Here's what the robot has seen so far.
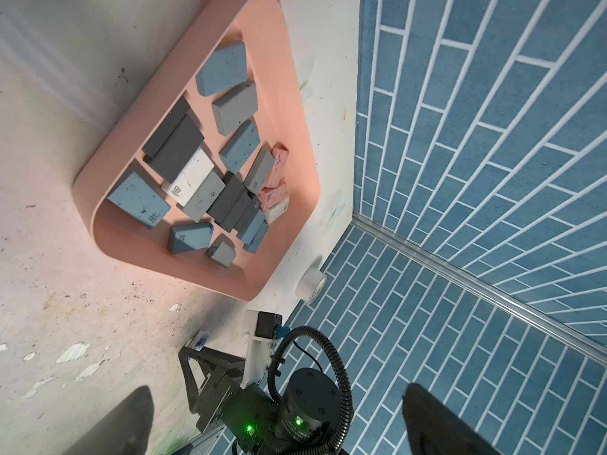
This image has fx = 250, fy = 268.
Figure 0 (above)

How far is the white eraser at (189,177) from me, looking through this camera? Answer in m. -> About 0.206 m
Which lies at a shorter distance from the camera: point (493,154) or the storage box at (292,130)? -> The storage box at (292,130)
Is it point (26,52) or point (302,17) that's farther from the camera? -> Point (302,17)
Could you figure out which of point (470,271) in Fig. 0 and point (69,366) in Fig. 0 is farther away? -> Point (470,271) in Fig. 0
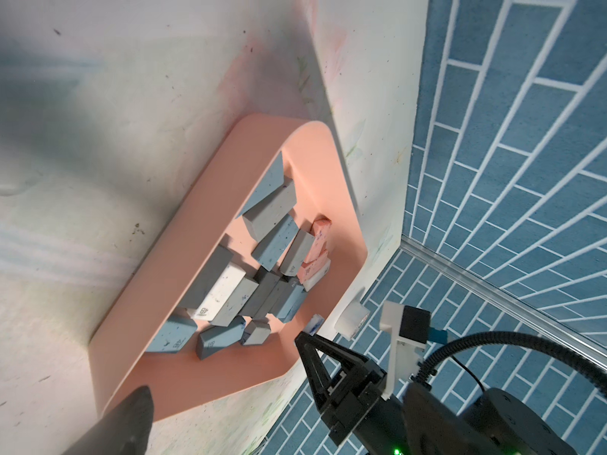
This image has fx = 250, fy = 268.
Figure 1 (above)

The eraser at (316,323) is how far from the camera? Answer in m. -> About 0.325 m
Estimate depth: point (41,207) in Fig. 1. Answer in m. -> About 0.087 m
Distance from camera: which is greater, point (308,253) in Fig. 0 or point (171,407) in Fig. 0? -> Point (308,253) in Fig. 0
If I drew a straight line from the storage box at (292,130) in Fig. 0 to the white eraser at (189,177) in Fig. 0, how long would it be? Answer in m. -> About 0.128 m
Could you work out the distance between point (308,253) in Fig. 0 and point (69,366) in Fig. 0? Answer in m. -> About 0.491 m
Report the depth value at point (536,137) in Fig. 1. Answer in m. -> About 0.327 m
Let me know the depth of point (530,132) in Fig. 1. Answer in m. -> About 0.326 m
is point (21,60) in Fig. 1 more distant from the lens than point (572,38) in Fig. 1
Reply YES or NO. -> NO
